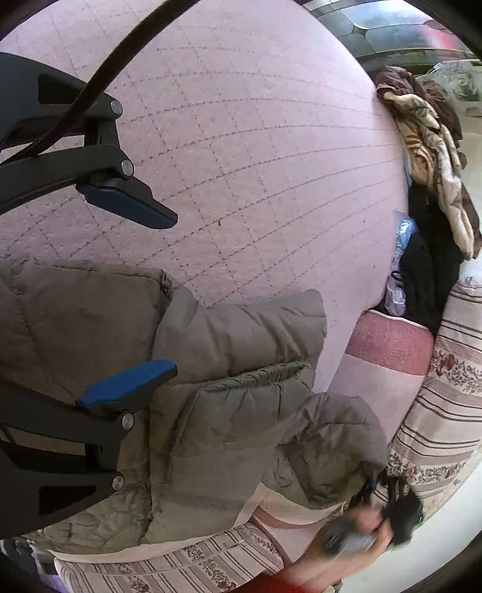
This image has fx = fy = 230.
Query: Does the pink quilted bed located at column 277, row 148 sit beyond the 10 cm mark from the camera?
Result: Yes
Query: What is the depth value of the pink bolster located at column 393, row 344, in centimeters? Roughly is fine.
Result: The camera is 41 cm from the pink bolster located at column 393, row 344.
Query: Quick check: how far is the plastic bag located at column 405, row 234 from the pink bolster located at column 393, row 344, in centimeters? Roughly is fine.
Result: My estimate is 25 cm.
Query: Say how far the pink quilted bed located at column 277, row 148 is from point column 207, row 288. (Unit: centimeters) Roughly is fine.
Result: Straight line: 16 cm.
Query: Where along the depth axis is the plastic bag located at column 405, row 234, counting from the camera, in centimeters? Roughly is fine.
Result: It's about 40 cm away.
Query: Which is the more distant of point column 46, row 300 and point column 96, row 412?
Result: Looks like point column 46, row 300.
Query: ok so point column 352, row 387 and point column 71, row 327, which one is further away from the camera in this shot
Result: Looks like point column 352, row 387.
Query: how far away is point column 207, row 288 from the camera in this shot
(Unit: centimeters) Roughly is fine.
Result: That's 20 cm.
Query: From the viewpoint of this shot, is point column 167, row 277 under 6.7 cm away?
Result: No
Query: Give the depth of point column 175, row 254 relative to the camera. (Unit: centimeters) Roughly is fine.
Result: It's about 17 cm away.
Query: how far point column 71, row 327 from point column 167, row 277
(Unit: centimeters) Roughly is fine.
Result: Roughly 8 cm.
